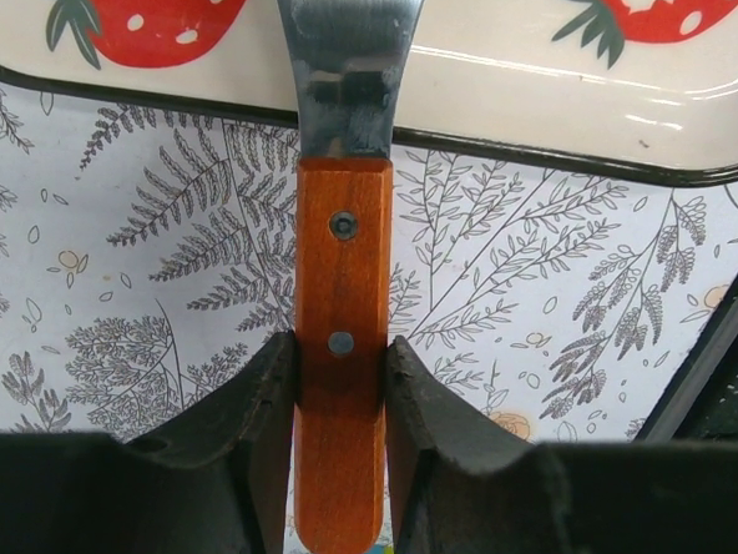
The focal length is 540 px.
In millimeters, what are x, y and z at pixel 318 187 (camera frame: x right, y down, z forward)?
(-12, -20, 122)

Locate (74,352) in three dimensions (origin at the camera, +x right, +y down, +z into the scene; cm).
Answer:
(-12.3, 3.1, 21.8)

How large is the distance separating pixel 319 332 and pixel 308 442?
1.13 inches

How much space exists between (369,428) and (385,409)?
1.1cm

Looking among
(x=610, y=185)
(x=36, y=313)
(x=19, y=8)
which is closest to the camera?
(x=19, y=8)

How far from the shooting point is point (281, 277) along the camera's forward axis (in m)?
0.197

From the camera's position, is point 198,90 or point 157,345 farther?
point 157,345

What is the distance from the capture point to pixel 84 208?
0.592 feet

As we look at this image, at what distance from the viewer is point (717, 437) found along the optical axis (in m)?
0.247

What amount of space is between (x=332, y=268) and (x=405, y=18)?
57mm

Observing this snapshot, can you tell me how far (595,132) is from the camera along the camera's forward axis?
0.162 metres

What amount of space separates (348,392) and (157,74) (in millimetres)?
105

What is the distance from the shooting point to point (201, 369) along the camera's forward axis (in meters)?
0.223

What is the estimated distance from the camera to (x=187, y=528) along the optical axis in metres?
0.052

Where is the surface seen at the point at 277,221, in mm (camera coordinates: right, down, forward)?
(-32, -19, 184)

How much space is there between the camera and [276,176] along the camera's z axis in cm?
17.4

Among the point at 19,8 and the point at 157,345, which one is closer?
the point at 19,8

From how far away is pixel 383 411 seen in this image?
0.446ft

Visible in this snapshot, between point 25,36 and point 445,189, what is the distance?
0.131 m

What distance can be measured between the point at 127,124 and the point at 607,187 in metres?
0.155

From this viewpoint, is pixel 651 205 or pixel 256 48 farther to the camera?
pixel 651 205

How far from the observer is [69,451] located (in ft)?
0.108

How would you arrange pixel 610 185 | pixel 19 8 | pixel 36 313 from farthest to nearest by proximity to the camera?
1. pixel 36 313
2. pixel 610 185
3. pixel 19 8
